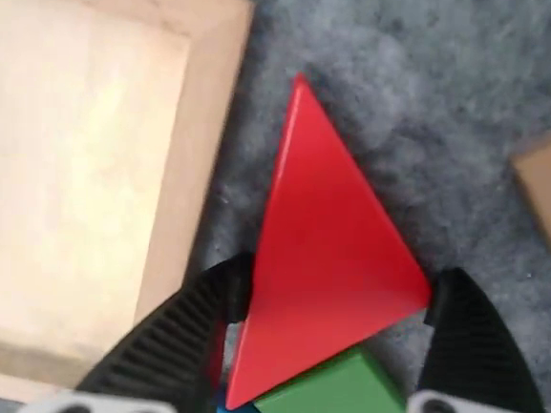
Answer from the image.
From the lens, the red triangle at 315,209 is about 3.9 inches away.
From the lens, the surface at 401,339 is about 5.0 inches away.
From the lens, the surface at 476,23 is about 3.4 inches away.
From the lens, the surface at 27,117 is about 4.1 inches away.
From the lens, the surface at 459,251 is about 4.4 inches away.
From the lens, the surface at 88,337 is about 5.2 inches away.
